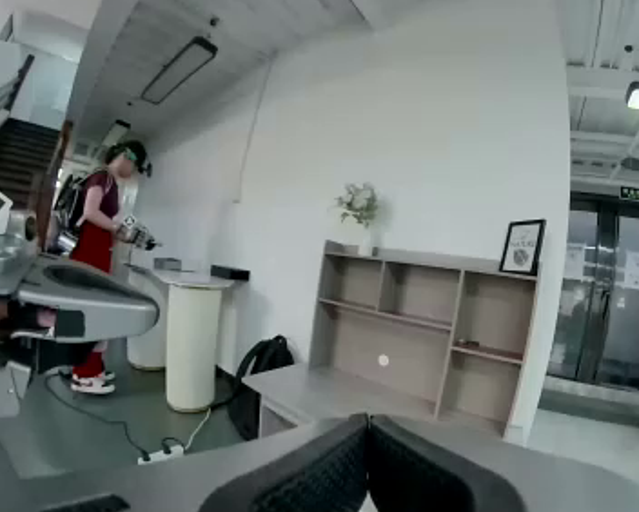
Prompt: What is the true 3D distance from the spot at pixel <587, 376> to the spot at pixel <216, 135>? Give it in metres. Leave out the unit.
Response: 5.14

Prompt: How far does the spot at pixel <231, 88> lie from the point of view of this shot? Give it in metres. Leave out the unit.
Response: 2.53

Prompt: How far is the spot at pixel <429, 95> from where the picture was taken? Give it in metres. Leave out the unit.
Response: 1.19

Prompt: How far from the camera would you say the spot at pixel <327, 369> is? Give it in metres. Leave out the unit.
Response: 1.28

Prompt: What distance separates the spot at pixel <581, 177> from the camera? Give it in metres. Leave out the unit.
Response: 2.29

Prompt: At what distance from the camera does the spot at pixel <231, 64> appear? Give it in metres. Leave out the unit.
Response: 2.41

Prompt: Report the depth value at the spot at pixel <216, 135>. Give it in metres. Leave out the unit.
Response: 2.48

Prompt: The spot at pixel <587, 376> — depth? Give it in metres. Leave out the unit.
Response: 2.33

